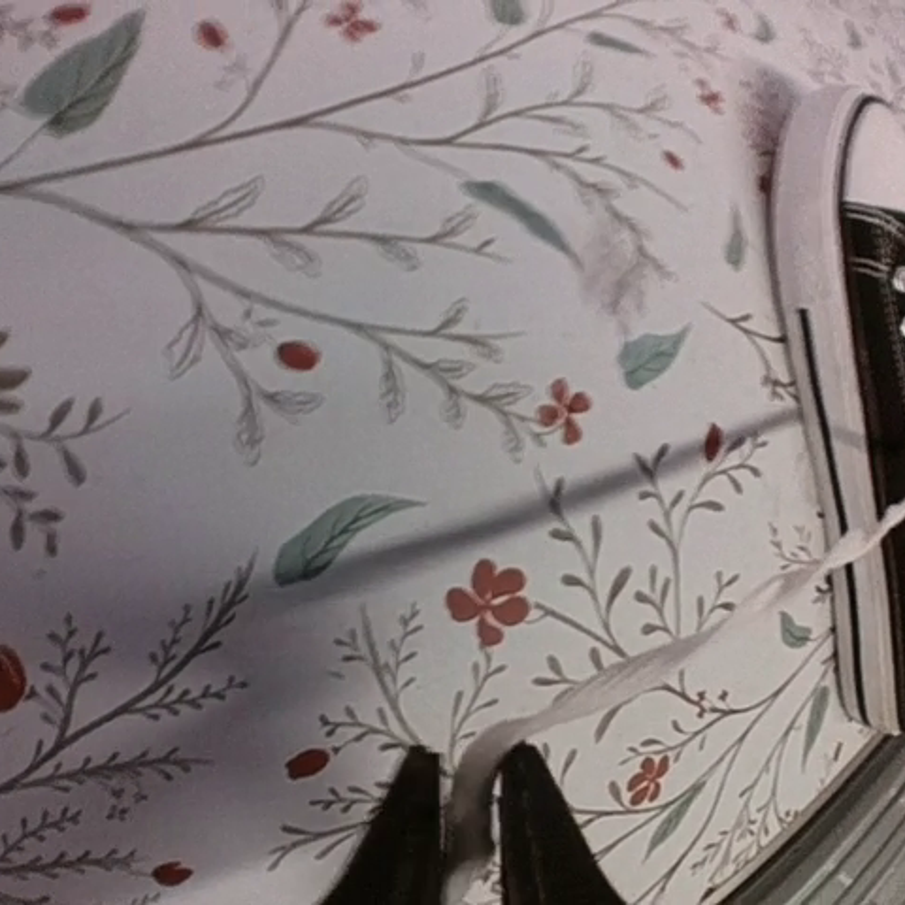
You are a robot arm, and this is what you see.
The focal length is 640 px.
sideways and vertical correction to aim the gripper at the shoe at (888, 359)? Reply in plain English.
13.9 centimetres right and 3.4 centimetres up to line up with the shoe at (888, 359).

Tool tip moves 5.9 centimetres along its heading. Still short of the shoe at (888, 359) afterwards?
Yep.

